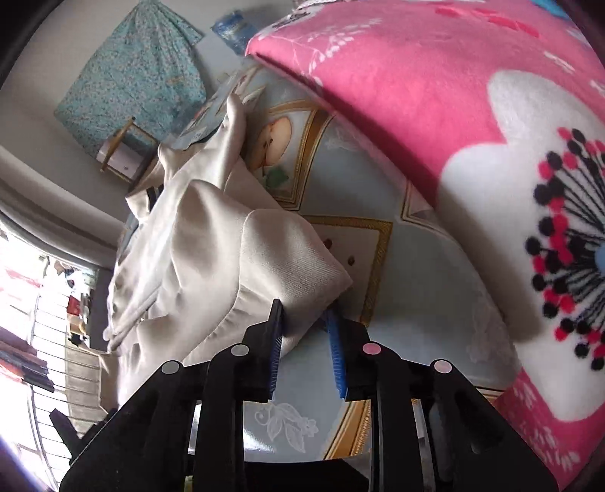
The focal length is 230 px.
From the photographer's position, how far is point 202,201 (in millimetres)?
172

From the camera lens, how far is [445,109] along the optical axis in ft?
0.362

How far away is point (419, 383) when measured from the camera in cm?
6.2

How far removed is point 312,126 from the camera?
17.4 centimetres

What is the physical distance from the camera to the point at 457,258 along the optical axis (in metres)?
0.095

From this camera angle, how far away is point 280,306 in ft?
0.352

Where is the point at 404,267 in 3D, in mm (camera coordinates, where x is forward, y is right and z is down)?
(103, 45, 9)

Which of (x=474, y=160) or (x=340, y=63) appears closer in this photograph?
(x=474, y=160)

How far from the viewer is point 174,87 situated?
127.6 centimetres

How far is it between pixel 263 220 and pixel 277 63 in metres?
0.407

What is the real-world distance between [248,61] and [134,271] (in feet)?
1.756

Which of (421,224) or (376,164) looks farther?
(376,164)

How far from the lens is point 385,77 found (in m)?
0.146

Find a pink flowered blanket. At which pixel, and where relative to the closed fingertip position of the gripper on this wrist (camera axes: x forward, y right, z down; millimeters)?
[472, 133], offset (-31, 95, -104)

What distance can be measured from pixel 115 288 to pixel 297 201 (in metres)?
0.399

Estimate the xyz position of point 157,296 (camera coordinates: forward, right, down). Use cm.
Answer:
(24.4, -19.3, 6.2)

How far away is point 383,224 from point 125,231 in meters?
0.674

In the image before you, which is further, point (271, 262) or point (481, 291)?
point (271, 262)
